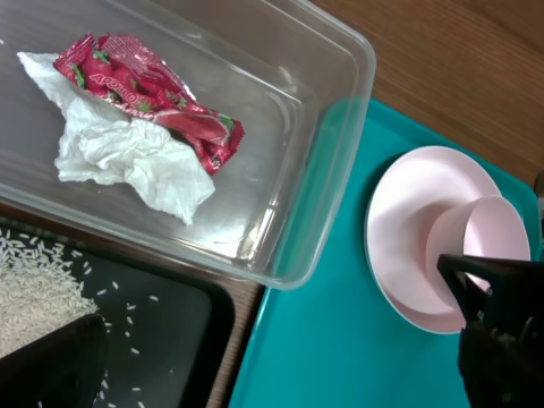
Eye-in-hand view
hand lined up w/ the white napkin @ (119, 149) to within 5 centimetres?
no
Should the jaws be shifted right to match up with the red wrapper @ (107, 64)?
no
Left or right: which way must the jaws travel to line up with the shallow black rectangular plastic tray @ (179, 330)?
left
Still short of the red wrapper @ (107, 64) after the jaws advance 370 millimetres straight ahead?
no
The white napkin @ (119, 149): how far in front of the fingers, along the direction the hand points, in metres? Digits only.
0.177
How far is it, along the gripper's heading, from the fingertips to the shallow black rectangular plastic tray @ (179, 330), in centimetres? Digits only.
14.7
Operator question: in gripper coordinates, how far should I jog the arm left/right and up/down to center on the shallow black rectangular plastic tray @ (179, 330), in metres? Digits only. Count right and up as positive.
(-0.083, -0.145)
